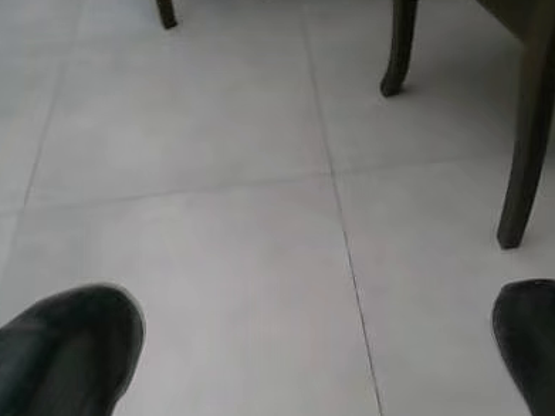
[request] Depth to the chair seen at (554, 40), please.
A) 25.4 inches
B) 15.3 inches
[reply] A)
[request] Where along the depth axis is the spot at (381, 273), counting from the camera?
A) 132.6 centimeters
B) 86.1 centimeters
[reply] B)
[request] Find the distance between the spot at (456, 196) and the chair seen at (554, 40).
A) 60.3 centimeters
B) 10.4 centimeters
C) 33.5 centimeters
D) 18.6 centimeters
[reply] C)
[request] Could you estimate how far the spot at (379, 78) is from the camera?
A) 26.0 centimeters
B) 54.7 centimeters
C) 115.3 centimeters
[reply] C)
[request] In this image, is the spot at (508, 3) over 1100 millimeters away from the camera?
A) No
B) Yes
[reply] A)
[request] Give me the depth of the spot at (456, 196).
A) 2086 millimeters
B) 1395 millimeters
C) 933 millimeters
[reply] C)
